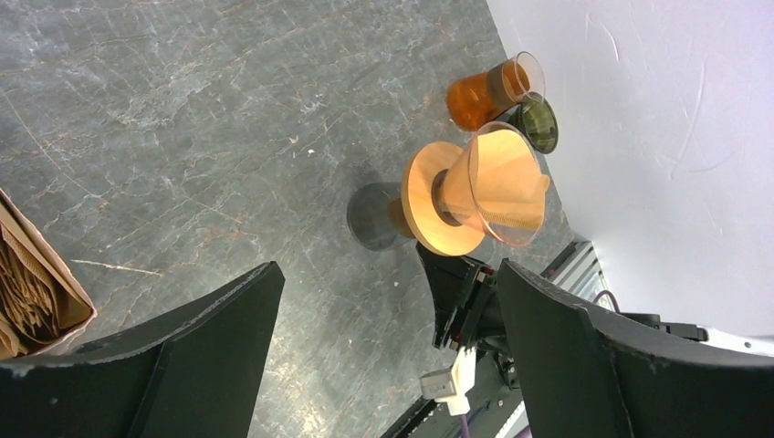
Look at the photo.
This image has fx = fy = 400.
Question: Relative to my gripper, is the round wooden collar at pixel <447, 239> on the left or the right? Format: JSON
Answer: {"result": "right"}

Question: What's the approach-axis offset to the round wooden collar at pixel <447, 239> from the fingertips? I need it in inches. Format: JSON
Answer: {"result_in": 6.2}

